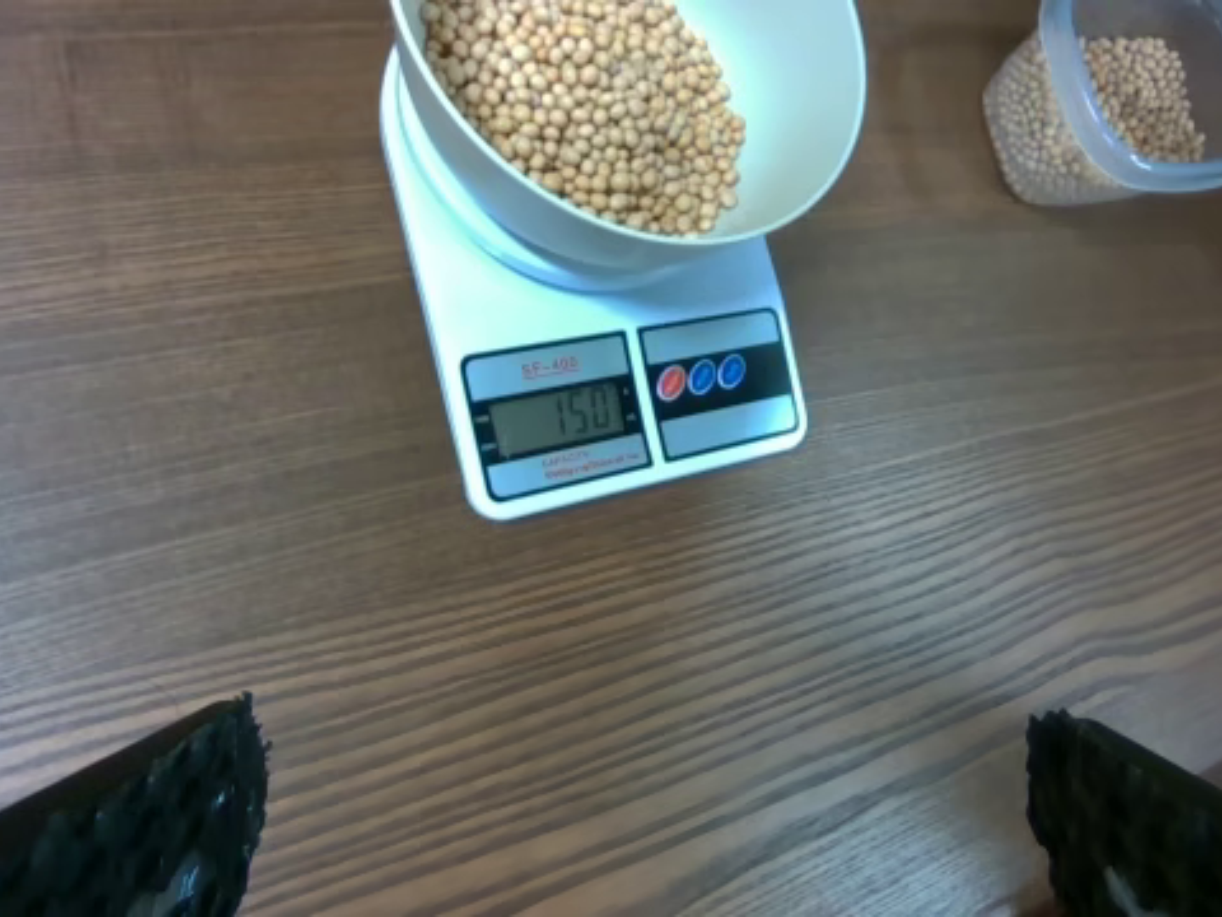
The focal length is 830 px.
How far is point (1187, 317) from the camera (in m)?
0.51
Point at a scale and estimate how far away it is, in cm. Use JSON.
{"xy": [617, 373], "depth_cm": 32.7}
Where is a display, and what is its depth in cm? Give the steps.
Pixel: (576, 416)
Edges: (495, 432), (620, 406)
Apparent size = sqrt((620 - 495)^2 + (432 - 406)^2) = 128 px
Physical size ≈ 5.0 cm
Distance from the camera = focal length * physical size / apparent size = 830 * 5.0 / 128 = 32.4 cm
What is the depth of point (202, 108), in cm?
30.2
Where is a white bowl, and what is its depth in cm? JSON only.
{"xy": [785, 42], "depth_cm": 32.0}
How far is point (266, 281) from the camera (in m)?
0.30
